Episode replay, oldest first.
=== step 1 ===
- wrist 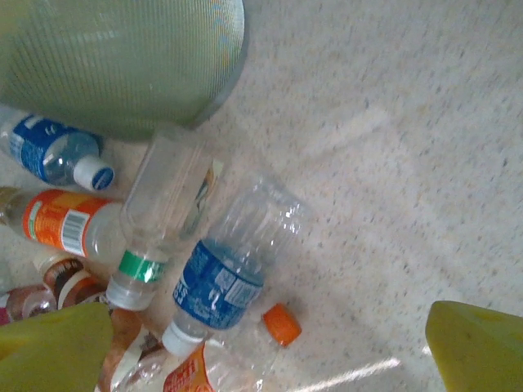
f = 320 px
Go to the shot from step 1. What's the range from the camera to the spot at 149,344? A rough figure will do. Maybe 27 cm.
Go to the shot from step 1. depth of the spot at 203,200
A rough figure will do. Maybe 28 cm.
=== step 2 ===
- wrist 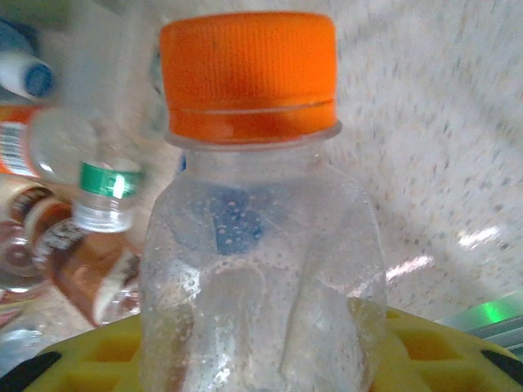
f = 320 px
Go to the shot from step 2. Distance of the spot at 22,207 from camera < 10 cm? No.
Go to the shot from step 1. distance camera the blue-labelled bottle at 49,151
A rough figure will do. It's 29 cm away.
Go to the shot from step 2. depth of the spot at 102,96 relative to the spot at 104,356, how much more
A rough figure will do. The spot at 102,96 sits 19 cm further back.
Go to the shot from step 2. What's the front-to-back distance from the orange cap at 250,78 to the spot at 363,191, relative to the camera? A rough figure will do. by 14 cm
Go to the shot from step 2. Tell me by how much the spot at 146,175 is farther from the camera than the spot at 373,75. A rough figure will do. Close to 6 cm.
